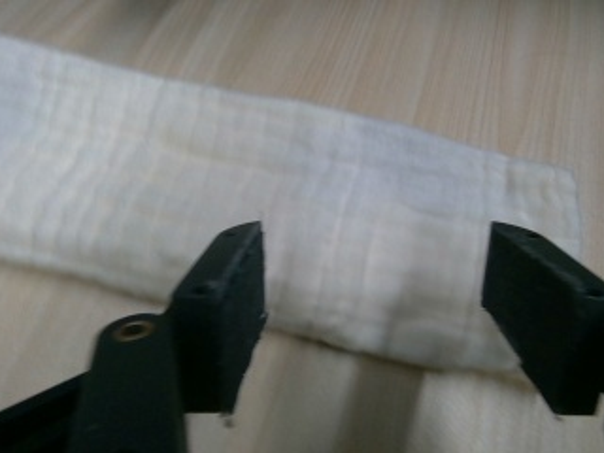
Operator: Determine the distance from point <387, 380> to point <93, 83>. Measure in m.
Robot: About 0.156 m
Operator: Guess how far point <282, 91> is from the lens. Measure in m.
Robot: About 0.170 m
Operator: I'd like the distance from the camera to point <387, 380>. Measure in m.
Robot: About 0.122 m
